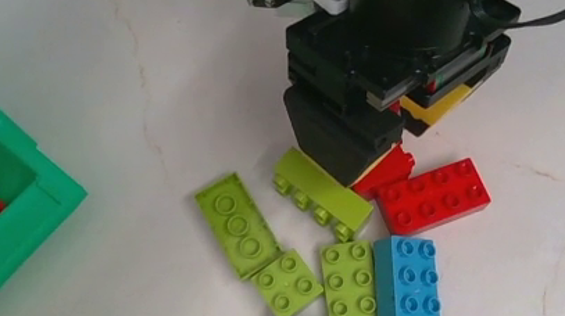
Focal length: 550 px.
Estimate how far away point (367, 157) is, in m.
0.254
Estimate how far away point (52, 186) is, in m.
0.316
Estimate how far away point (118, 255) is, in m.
0.344
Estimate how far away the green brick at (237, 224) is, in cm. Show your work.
True size ≈ 6.3 cm
Opposite edges: (214, 183), (262, 267)
Apparent size = sqrt((262 - 214)^2 + (267 - 183)^2) = 97 px
Distance from the camera = focal length * true size / apparent size = 550 * 6.3 / 97 = 35.7 cm
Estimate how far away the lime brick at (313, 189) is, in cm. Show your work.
True size ≈ 6.2 cm
Opposite edges: (280, 162), (360, 226)
Apparent size = sqrt((360 - 280)^2 + (226 - 162)^2) = 102 px
Distance from the camera = focal length * true size / apparent size = 550 * 6.2 / 102 = 33.4 cm
